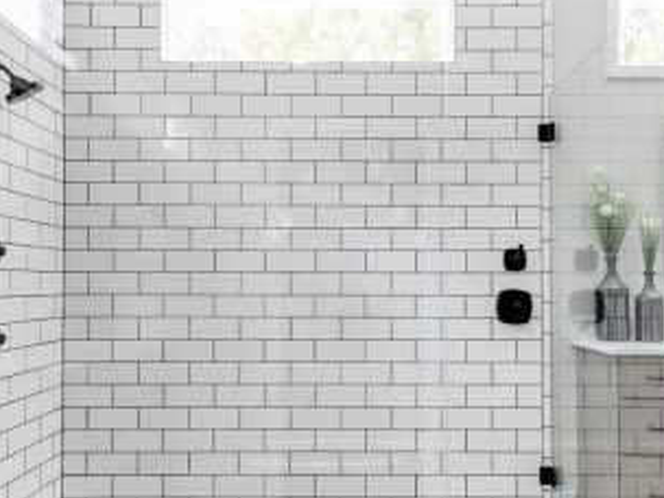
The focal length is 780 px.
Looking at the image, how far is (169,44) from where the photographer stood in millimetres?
2557

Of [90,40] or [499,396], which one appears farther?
[499,396]

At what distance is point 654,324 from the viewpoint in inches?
97.2

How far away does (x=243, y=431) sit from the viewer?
96.7 inches

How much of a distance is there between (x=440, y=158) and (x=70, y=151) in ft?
4.02

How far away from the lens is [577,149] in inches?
122

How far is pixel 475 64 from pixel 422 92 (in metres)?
0.98

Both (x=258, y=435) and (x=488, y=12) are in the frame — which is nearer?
(x=258, y=435)

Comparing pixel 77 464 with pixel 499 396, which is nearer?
pixel 77 464

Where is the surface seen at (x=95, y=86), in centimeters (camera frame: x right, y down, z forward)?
(-76, -53, 257)

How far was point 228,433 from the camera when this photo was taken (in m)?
2.46

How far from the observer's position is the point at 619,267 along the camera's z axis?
271 cm

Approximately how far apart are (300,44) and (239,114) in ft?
1.14

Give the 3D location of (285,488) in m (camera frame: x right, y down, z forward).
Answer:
(-0.14, 0.74, 2.43)

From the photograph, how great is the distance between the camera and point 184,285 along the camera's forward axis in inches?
98.2

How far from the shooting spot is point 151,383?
2.52 meters

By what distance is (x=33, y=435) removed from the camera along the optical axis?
269 cm

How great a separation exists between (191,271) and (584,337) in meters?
1.55

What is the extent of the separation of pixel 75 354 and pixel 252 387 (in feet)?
2.03

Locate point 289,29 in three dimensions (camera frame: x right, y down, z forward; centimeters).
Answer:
(-14, -74, 266)

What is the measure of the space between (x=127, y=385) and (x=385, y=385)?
830 mm
